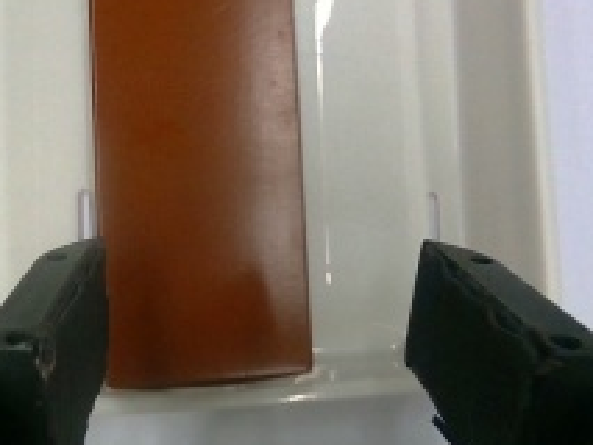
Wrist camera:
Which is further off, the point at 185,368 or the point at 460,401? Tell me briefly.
The point at 185,368, by depth.
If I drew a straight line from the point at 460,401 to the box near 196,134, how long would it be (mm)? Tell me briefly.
Around 81 mm.
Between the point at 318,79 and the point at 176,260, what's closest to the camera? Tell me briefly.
It looks like the point at 176,260 is nearer.
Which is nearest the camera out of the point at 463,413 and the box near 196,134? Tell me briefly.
Should be the point at 463,413.
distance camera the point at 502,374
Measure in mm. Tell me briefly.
It's roughly 77 mm from the lens.
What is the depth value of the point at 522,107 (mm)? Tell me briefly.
The point at 522,107 sits about 194 mm away.
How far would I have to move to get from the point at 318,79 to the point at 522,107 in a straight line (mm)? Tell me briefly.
It comes to 62 mm.
